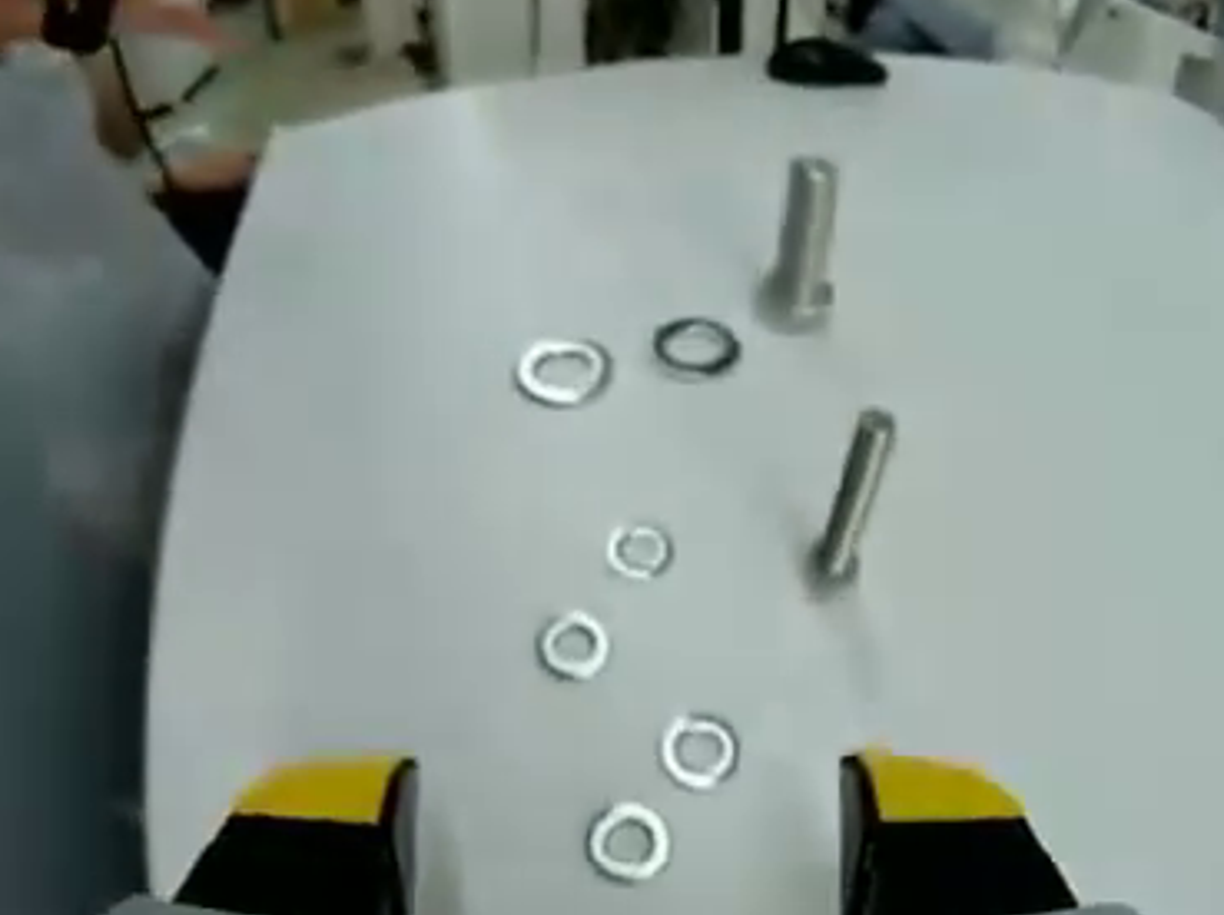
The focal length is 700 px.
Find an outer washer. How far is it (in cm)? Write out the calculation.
Pixel: (675, 356)
Endpoints: (655, 348), (741, 348)
Span in pixels = 741 − 655 = 86 px
Real span ≈ 3.3 cm
Depth = focal length × real span / span in pixels = 700 × 3.3 / 86 = 26.9 cm
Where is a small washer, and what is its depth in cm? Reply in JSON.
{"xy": [628, 817], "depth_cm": 14.7}
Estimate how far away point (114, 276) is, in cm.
26.7
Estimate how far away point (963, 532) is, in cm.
19.7
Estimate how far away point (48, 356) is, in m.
0.213
